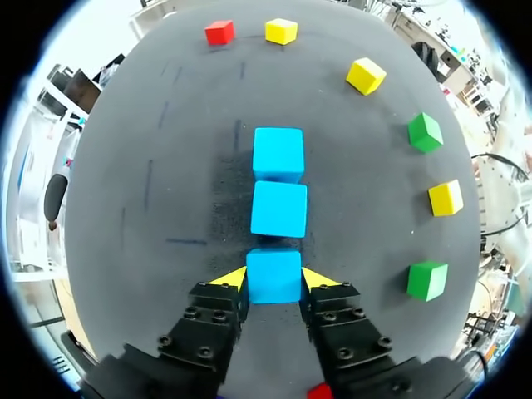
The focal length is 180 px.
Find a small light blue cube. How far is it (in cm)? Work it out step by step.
Location: (279, 203)
Edge pixels: (252, 207), (305, 212)
Apparent span = √((305 − 252)² + (212 − 207)²) = 53 px
True span ≈ 3.0 cm
Distance from the camera = focal length × true span / apparent span = 180 × 3.0 / 53 = 10.2 cm
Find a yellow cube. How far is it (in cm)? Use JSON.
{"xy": [366, 75], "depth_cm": 12.2}
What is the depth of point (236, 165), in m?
0.129
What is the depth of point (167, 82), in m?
0.145
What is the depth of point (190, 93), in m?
0.141
